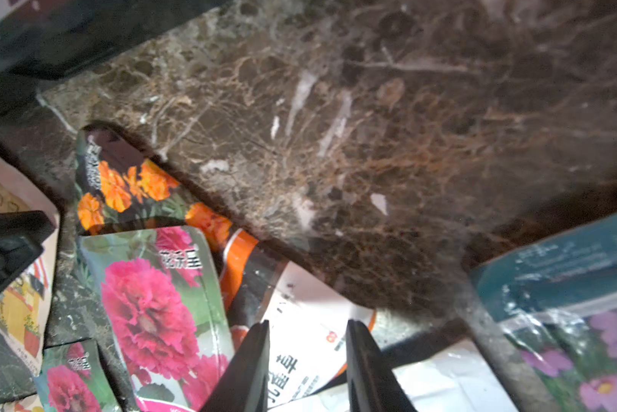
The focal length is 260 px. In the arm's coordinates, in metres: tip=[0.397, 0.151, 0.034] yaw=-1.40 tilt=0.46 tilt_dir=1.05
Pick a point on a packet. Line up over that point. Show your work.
Packet: at (73, 387)
Going straight down, the gripper lands at: (311, 324)
Offset right in the image ≈ -0.209 m
Offset up in the image ≈ -0.117 m
Image right, in the arm's axes = (cos(yaw), sin(yaw)) = (cos(-1.40), sin(-1.40)) = (0.170, -0.985)
Image up, in the arm's axes = (-sin(yaw), cos(yaw)) = (0.985, 0.170)
Move = offset right × image right + offset up × image up = -0.209 × (0.170, -0.985) + (-0.117) × (0.985, 0.170) = (-0.151, 0.186) m
Target = tip + move = (0.397, 0.151) + (-0.151, 0.186) = (0.246, 0.337) m
Length of the move = √((-0.151)² + 0.186²) = 0.240 m
Lined up before moving (within 0.02 m)? 0.240 ≥ 0.02, so no
